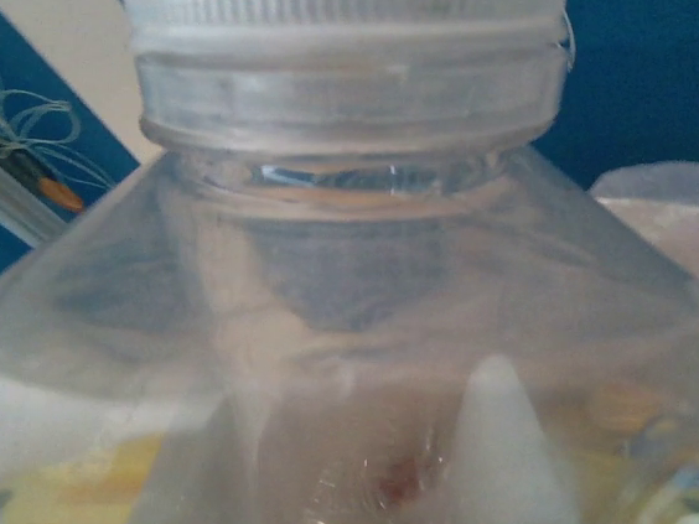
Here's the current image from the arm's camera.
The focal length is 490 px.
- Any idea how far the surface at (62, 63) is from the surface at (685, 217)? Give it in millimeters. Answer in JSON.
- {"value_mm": 468}
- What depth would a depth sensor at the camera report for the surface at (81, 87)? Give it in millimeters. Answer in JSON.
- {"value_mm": 430}
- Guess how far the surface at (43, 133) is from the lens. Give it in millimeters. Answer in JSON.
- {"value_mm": 508}
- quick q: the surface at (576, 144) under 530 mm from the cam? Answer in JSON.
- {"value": true}
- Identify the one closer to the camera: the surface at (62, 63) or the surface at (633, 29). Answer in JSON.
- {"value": "surface at (633, 29)"}
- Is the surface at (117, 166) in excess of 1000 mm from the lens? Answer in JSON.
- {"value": false}
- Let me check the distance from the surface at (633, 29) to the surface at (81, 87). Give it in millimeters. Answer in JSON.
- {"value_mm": 429}
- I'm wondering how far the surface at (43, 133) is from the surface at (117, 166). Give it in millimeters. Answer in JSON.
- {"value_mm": 84}
